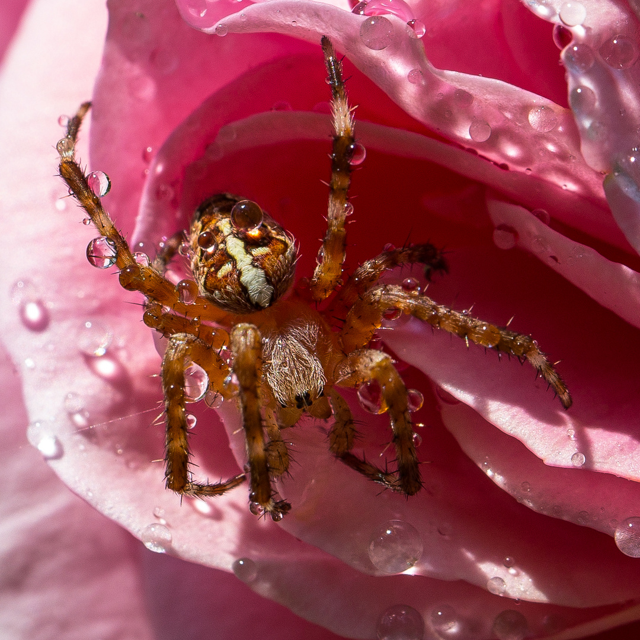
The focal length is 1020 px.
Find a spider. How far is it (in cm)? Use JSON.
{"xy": [283, 325], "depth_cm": 4.0}
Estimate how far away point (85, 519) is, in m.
0.035
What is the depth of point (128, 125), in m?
0.034
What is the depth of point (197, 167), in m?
0.033
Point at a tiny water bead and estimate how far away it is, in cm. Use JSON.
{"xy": [395, 547], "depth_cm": 3.0}
